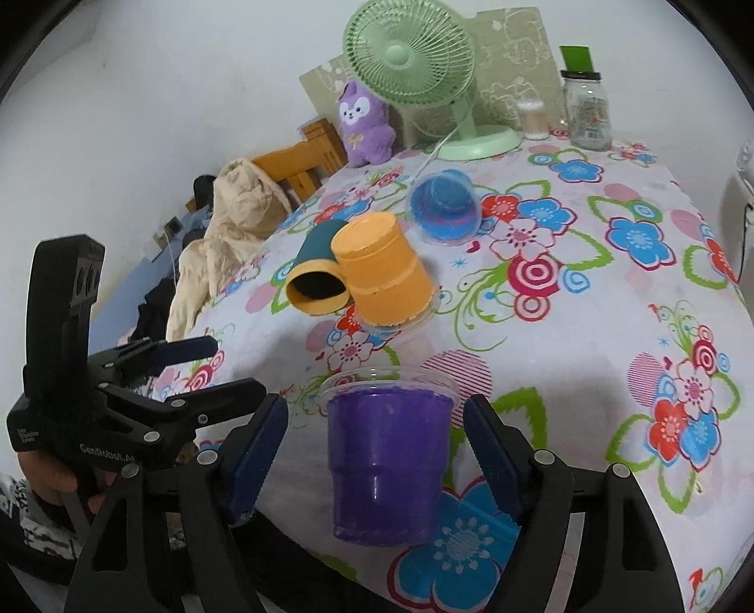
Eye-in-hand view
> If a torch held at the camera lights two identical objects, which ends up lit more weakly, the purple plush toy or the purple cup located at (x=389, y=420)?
the purple plush toy
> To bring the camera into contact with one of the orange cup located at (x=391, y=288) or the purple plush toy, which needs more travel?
the purple plush toy
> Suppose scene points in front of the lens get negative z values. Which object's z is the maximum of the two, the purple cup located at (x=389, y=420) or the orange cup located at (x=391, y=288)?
the purple cup
